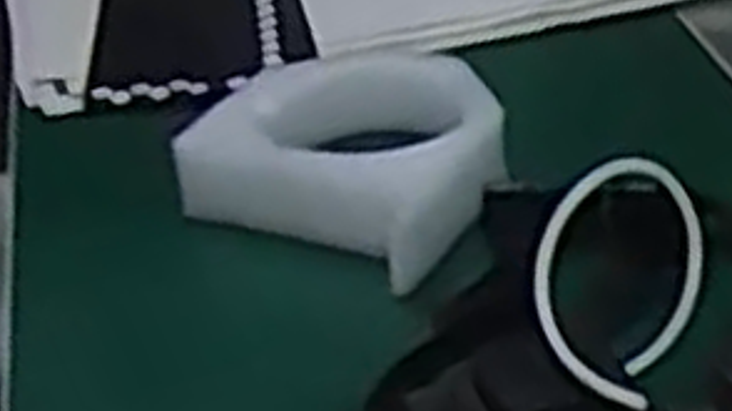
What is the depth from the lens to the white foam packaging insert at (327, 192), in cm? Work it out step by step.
Edge pixels: (175, 173), (507, 173)
Real span across the line of sight ≈ 14.5 cm
Span in the image = 507 - 175 = 332 px
Focal length ≈ 1720 px
Distance = focal length * real span / span in the image = 1720 * 14.5 / 332 = 75.1 cm
